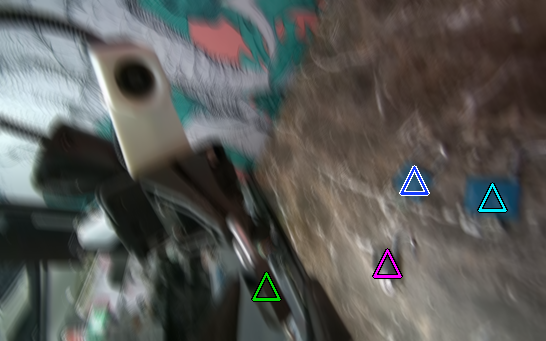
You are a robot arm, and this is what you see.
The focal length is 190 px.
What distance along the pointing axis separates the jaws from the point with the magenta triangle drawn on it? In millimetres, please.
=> 127
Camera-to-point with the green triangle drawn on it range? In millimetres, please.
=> 88
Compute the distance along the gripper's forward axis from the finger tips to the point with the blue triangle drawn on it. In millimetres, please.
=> 169
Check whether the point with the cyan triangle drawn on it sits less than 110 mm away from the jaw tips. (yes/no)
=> no
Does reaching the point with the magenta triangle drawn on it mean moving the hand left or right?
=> right
